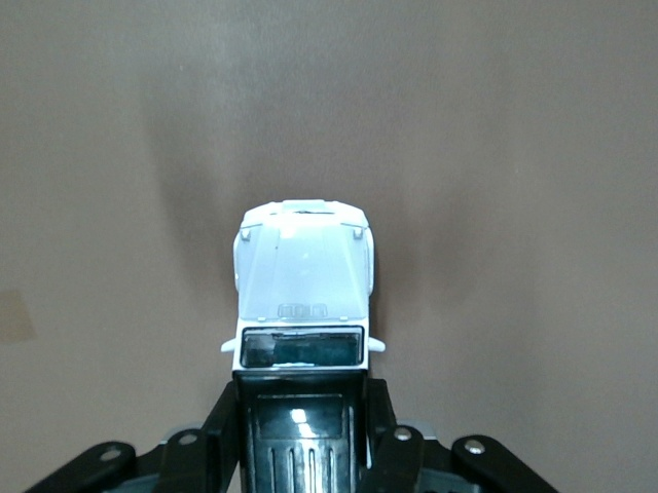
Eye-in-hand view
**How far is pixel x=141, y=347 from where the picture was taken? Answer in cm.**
It's about 17.1 cm away.

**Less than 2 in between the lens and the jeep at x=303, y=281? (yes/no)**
No.

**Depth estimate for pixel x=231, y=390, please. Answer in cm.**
Maybe 15.0 cm.

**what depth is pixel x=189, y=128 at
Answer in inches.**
6.1 in, roughly.

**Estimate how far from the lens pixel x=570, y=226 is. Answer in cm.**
16.4 cm, roughly.

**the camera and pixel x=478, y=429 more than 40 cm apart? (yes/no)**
No.

